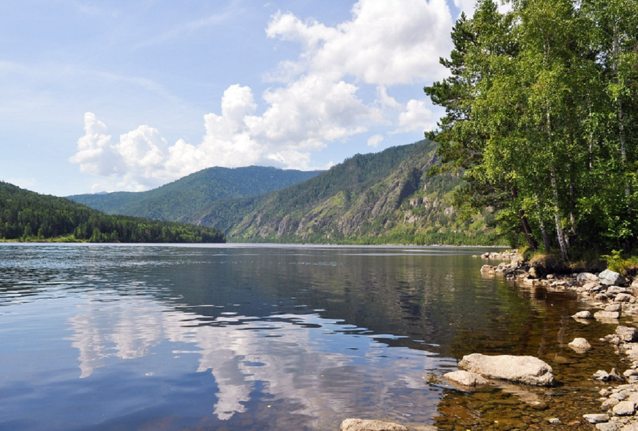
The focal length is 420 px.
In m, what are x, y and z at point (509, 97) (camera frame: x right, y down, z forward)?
(19.50, -12.10, 42.72)

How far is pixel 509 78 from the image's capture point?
4222cm

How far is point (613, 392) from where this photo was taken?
43.2 feet

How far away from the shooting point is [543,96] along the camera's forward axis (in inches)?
1532

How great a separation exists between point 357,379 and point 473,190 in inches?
1962

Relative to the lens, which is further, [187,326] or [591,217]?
[591,217]

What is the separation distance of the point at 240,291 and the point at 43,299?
55.4 ft

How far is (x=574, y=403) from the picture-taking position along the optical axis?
1253 cm

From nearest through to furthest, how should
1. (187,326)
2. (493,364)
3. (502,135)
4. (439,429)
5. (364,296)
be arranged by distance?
(439,429), (493,364), (187,326), (364,296), (502,135)

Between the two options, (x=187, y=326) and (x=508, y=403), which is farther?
(x=187, y=326)

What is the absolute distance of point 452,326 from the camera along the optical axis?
81.4ft

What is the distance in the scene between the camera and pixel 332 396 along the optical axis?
1355 cm

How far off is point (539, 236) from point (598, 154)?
19.1 meters

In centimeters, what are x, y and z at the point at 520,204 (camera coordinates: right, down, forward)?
(2251, -122, 4656)

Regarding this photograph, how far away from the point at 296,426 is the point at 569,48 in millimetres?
50317

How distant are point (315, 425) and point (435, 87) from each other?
57.0m

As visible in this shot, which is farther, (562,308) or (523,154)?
(523,154)

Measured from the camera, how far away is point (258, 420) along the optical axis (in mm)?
11602

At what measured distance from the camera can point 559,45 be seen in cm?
4462

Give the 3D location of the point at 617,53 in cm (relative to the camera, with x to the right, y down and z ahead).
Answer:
(2766, -1506, 3869)

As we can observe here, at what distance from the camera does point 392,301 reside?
35.4 m

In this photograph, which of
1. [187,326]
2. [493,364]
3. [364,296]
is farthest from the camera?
[364,296]

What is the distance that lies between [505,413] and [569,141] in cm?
3833
